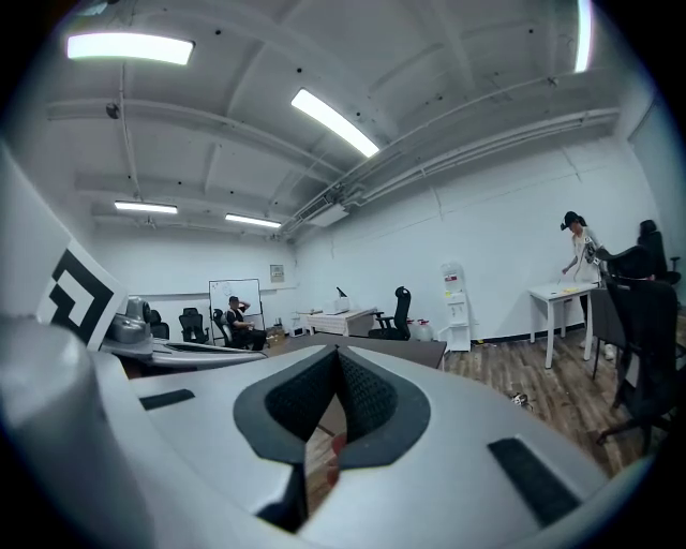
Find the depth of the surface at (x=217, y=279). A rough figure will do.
Around 3.4 m.
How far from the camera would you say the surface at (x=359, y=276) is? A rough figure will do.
That's 3.4 m.
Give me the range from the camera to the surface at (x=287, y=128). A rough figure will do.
Somewhere near 1.9 m.
